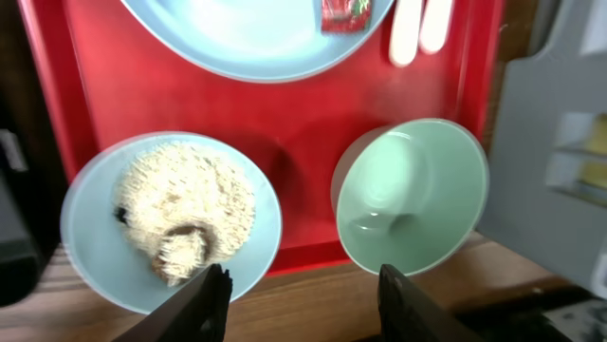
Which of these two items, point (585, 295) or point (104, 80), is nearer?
point (104, 80)

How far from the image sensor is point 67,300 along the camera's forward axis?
0.222 metres

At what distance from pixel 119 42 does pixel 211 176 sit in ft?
0.321

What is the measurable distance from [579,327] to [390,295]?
16.82 inches

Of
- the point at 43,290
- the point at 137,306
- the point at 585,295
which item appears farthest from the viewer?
the point at 585,295

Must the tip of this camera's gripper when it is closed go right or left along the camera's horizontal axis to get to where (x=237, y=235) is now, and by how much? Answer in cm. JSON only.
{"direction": "left", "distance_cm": 4.7}

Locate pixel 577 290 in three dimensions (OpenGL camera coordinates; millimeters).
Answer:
(329, -142, -367)

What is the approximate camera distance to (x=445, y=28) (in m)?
0.225

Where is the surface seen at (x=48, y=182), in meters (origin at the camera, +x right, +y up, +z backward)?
(-0.157, -0.007, -0.187)

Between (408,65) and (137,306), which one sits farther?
(408,65)

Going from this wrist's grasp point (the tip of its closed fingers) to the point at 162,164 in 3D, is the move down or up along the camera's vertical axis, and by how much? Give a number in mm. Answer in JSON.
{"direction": "up", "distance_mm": 38}

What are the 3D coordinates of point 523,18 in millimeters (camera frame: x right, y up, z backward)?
(179, 125, -248)

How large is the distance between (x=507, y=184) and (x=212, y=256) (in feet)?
0.831

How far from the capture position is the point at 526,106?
24.7 centimetres

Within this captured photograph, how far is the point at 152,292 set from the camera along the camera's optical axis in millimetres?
196

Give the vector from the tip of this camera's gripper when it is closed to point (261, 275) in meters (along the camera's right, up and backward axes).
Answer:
(-0.027, -0.033, -0.103)

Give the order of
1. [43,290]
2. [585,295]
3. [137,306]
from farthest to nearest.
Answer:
[585,295]
[43,290]
[137,306]

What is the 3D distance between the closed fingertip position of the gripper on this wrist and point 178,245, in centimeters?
13.1

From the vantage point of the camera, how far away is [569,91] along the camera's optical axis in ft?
0.713

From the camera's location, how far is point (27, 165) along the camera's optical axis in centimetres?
17.5

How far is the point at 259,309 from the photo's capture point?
0.871ft

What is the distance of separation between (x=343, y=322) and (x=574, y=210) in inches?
8.24

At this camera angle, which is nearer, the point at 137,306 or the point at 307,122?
the point at 137,306

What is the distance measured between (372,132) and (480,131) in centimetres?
9.8

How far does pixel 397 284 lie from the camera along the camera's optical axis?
77mm

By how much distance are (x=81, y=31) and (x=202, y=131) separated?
0.087 metres

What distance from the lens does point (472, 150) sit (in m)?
0.216
